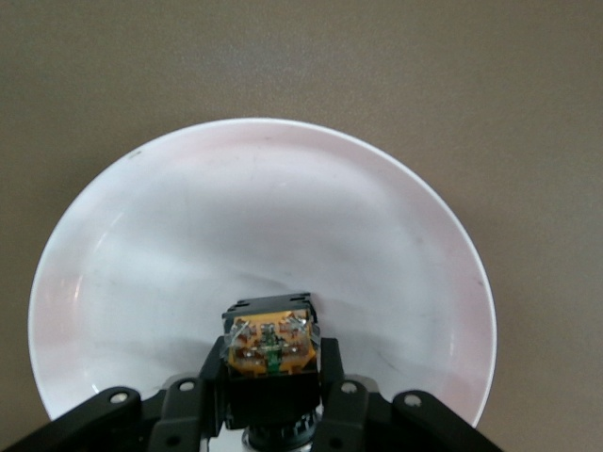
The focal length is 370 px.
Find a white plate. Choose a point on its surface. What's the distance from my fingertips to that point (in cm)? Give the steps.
Where the fingertips would meet: at (279, 360), depth ≈ 16.4 cm
White plate: at (222, 212), depth ≈ 14.7 cm
Ahead = object depth - fingertip depth = 14.7 - 16.4 = -1.7 cm
Right of the fingertips ≈ -2.2 cm
Down from the fingertips ≈ -6.6 cm
Straight-line distance = sqrt(ahead^2 + right^2 + down^2) = sqrt((-1.7)^2 + (-2.2)^2 + (-6.6)^2) = 7.2 cm
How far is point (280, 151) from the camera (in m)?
0.136
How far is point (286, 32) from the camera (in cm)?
14.0
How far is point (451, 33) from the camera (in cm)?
13.9
